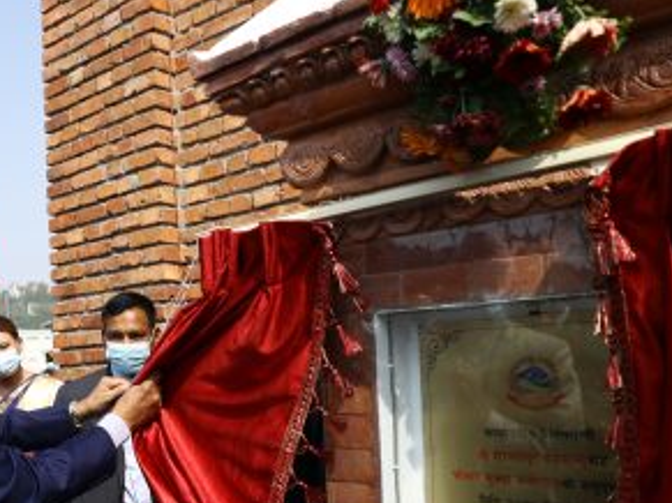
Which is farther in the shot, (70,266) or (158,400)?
(70,266)

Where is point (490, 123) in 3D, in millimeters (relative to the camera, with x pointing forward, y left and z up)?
(1766, -343, 280)

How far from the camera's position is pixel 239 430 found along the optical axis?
2.35m

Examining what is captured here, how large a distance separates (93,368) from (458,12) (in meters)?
3.36

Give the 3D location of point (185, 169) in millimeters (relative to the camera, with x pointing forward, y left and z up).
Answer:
(4280, 813, 435)

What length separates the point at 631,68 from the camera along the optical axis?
1.73 metres

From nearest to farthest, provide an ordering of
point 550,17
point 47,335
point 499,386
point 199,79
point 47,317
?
point 550,17, point 499,386, point 199,79, point 47,335, point 47,317

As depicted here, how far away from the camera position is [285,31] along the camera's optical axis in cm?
216

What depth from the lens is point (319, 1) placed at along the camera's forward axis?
2171 mm

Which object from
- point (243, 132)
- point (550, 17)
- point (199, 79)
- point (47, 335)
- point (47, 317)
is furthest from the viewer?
point (47, 317)

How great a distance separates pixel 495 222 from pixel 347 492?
0.91 metres

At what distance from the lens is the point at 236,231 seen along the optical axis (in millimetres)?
2440

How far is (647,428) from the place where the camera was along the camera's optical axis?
162 cm

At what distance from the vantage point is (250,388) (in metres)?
2.34

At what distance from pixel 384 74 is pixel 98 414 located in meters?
1.71

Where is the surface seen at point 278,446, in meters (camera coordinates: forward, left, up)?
(2.26, 0.17, -0.58)

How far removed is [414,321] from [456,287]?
21cm

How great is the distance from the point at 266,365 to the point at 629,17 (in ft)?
4.36

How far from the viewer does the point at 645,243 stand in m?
1.66

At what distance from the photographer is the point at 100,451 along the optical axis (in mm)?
2354

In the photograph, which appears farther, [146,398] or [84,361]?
[84,361]

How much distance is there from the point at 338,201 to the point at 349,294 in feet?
0.88

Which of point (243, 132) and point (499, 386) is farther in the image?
point (243, 132)
